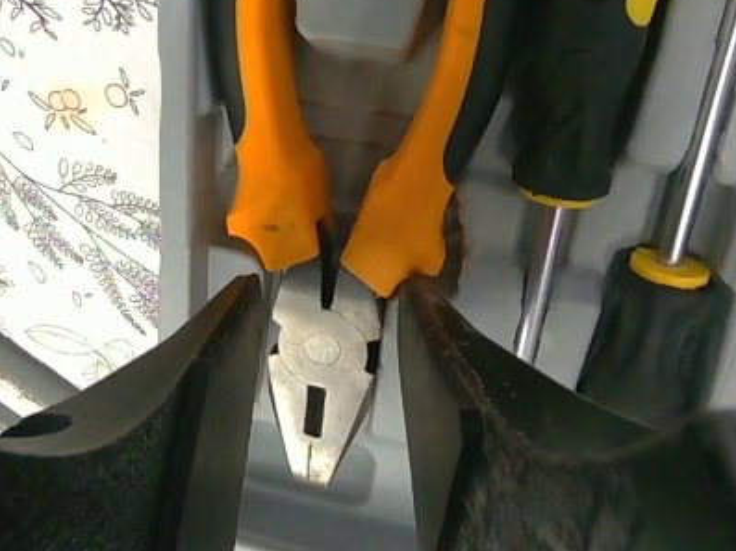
Q1. To slide the black-and-yellow ribbed-handled screwdriver located at [664, 310] away from the orange-and-black pliers located at [321, 371], which way should I push it, left or right, from the camera's view?
A1. Right.

Q2. A person faces the camera. To push the orange-and-black pliers located at [321, 371] toward the black-and-yellow ribbed-handled screwdriver located at [664, 310], which way should they slide it, their left or right?
A2. Left.

